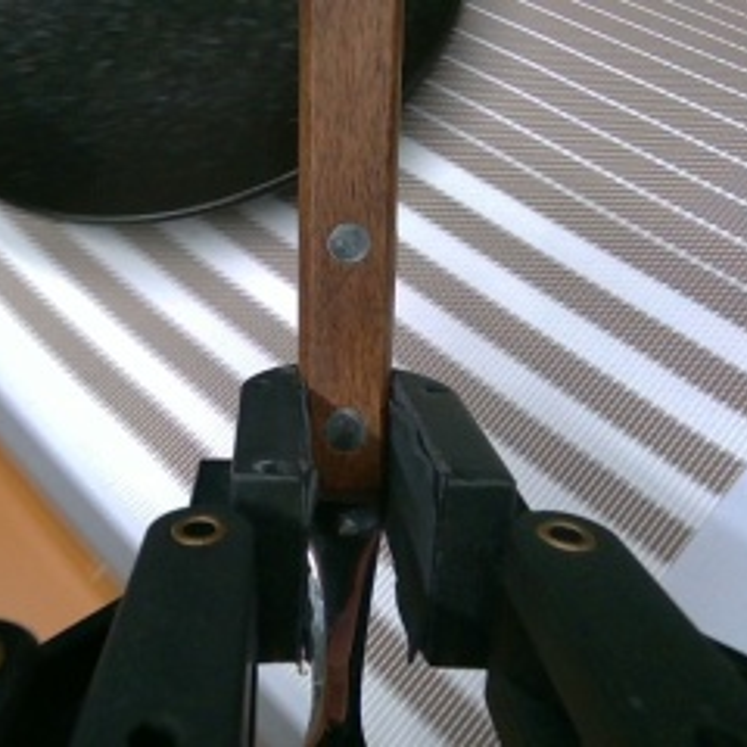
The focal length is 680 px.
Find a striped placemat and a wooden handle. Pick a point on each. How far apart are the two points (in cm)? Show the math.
Striped placemat: pixel (667, 154), depth ≈ 21.3 cm
Wooden handle: pixel (353, 38), depth ≈ 8.3 cm
Difference across the image ≈ 11.8 cm
Depth difference = 21.3 - 8.3 = 13.0 cm
Straight-line distance = sqrt(difference across the image^2 + depth difference^2) = sqrt(11.8^2 + 13.0^2) = 17.6 cm
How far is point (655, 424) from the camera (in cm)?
18.0
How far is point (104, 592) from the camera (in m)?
0.18
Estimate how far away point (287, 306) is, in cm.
21.5
